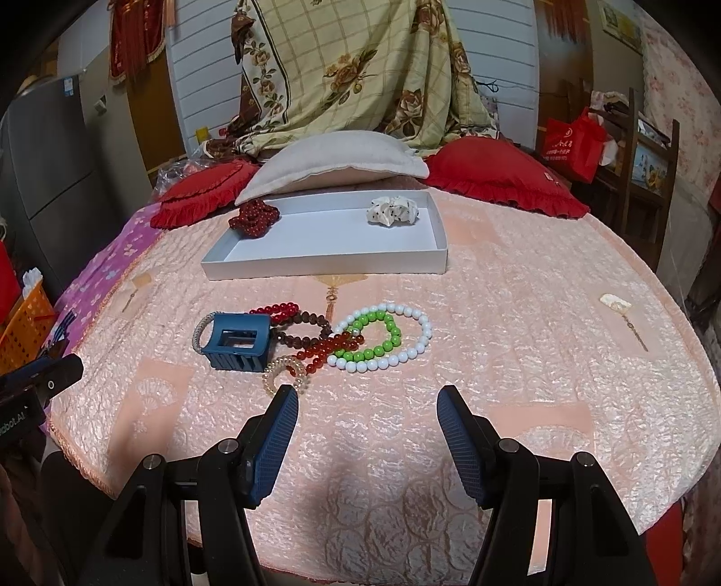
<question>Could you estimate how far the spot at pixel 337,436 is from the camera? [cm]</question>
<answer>19.7 cm</answer>
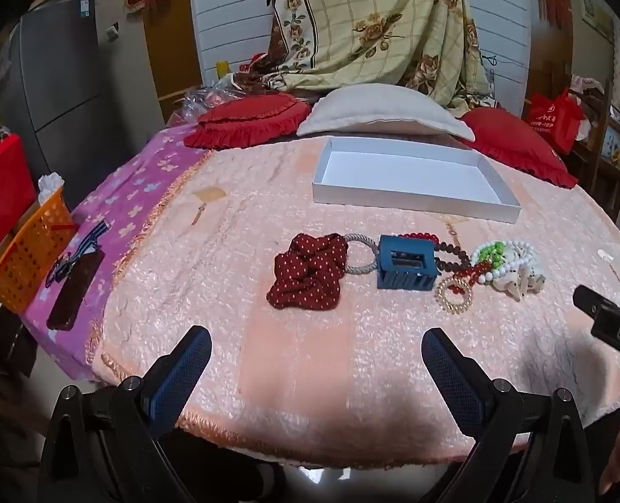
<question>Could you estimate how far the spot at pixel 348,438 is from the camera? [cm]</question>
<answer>15.7 cm</answer>
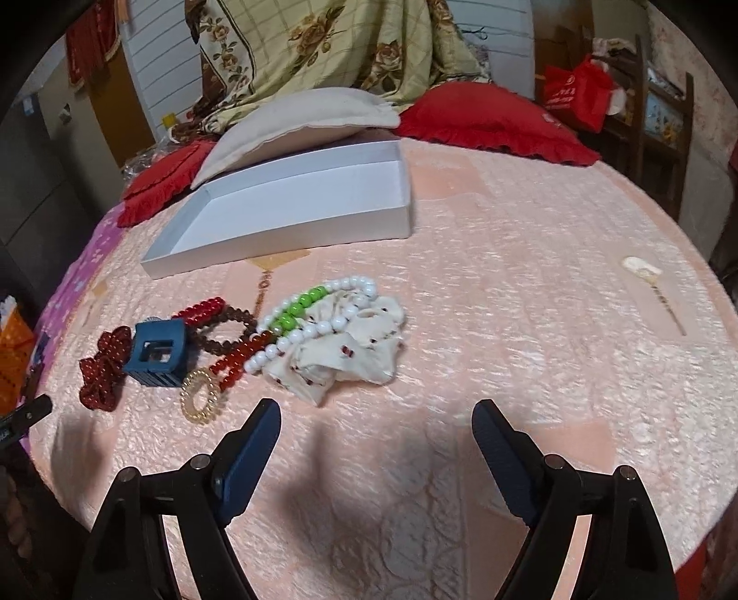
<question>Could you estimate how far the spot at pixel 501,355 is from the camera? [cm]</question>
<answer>16.8 cm</answer>
